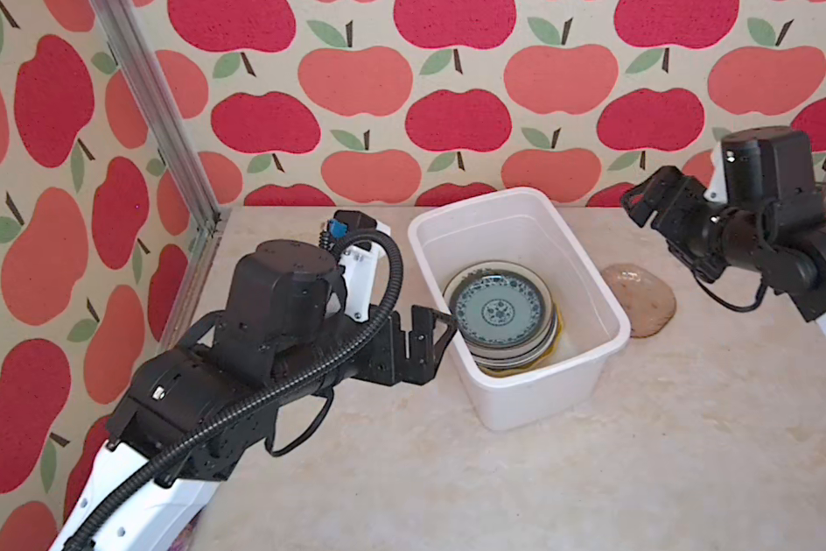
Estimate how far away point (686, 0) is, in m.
0.963
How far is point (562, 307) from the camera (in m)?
1.056
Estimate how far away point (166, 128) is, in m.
1.088
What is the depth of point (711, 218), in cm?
60.7
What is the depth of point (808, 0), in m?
0.959
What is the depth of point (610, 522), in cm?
86.8
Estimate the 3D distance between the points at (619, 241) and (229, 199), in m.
0.758
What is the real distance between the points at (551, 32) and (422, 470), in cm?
69.3
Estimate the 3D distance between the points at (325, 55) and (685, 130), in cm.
63.1
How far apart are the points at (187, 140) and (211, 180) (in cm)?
10.1
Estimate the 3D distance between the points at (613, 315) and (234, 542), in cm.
59.0
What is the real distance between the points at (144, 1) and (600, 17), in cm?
68.2
